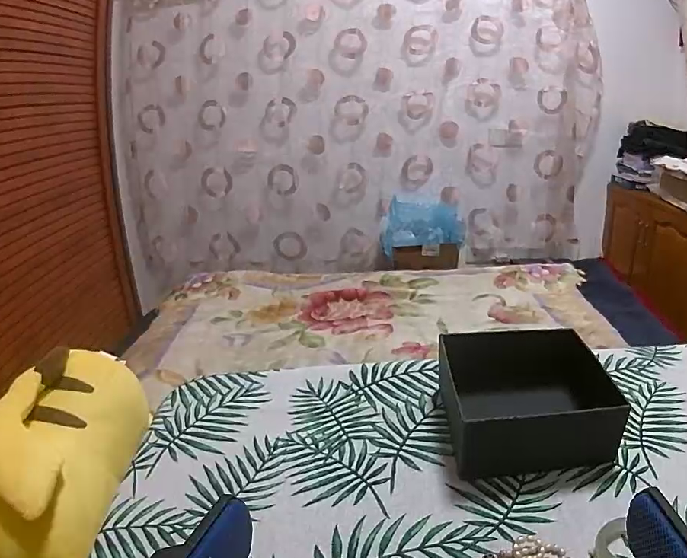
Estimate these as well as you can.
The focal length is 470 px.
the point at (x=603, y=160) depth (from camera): 2.10 metres
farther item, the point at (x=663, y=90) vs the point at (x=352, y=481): The point at (x=663, y=90)
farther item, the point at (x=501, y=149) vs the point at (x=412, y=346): The point at (x=501, y=149)
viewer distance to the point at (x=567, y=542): 0.24 metres
